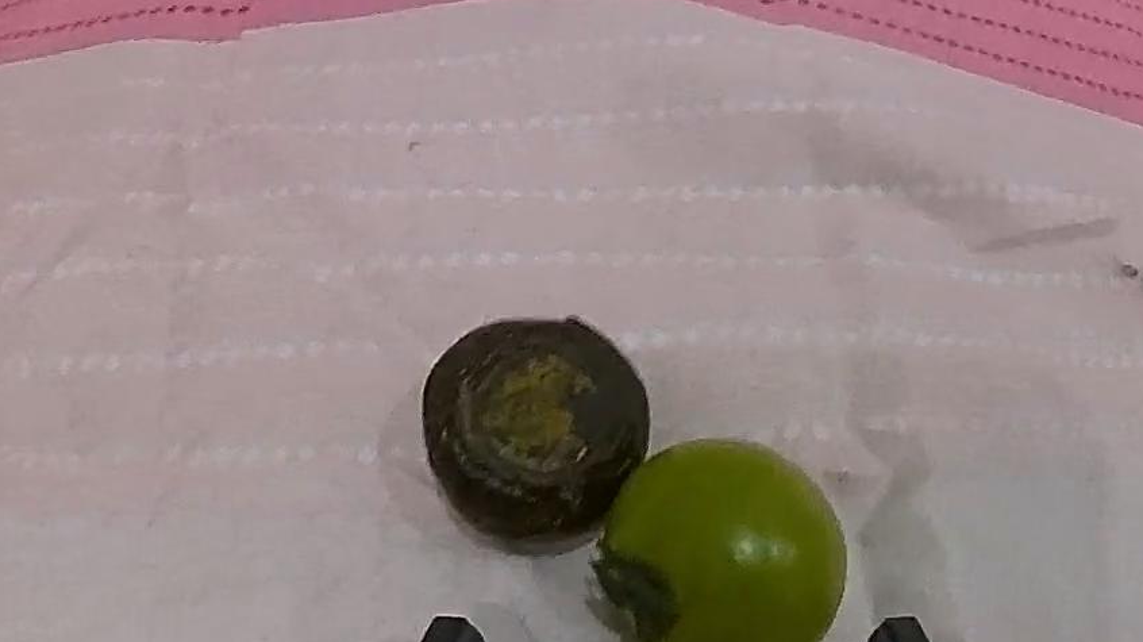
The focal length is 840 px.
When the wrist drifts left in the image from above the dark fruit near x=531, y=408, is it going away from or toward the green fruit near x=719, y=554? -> away from
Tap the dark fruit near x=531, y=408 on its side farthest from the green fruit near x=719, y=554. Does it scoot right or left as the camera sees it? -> right
